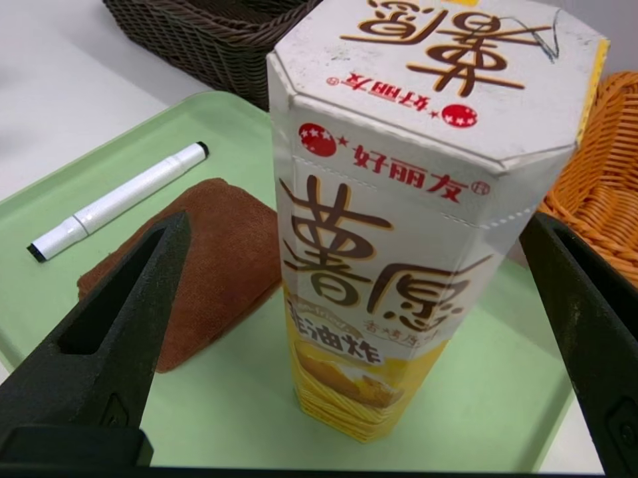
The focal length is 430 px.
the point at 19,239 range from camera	31.4 centimetres
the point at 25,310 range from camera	28.0 centimetres
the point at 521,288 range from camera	29.7 centimetres
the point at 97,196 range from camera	34.1 centimetres
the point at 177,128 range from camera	39.2 centimetres
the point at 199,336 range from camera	22.9 centimetres
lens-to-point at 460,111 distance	7.4 centimetres
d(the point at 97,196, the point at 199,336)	18.1 centimetres
